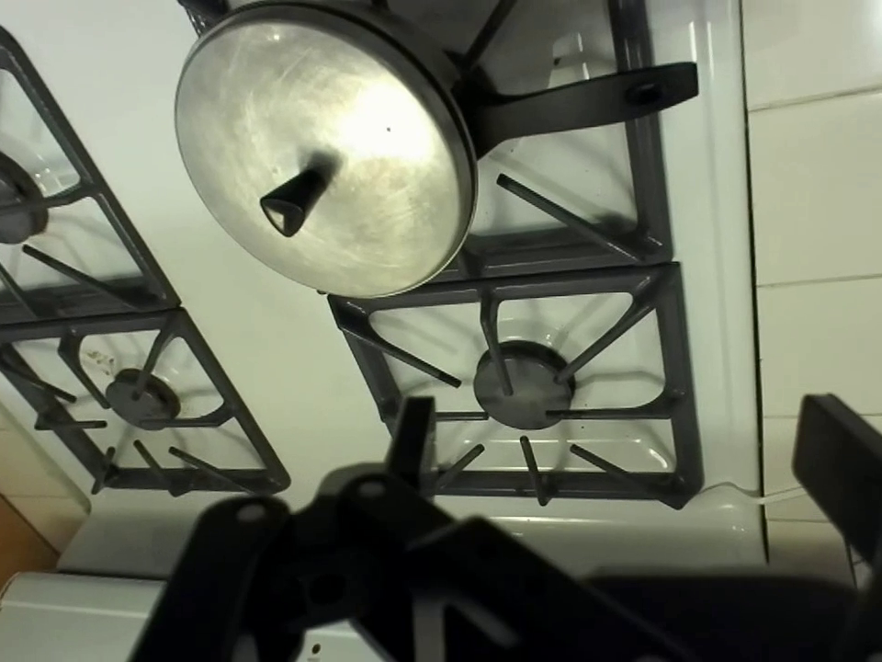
(1) nearer the camera? the burner grate @ <650, 283> or the lid @ <328, 154>
Solution: The lid
(2) Grasp planning: width of the lid @ <328, 154>? [meters]
Solution: 0.155 m
(3) What's the distance from my viewpoint to the white stove @ <104, 47>? [meters]
Solution: 0.441 m
